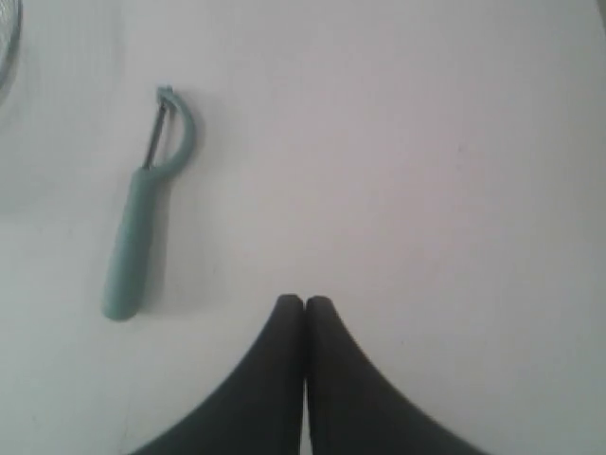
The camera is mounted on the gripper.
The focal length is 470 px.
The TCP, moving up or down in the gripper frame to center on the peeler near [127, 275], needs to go 6.9cm down.
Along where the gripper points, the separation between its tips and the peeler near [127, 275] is 15.7cm.
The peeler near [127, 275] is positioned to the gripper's left.
